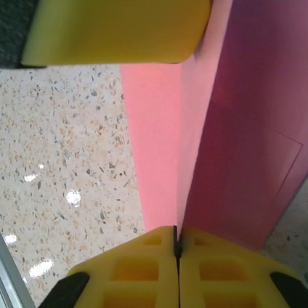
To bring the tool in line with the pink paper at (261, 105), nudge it right.
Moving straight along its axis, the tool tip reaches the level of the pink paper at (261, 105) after 2 cm.
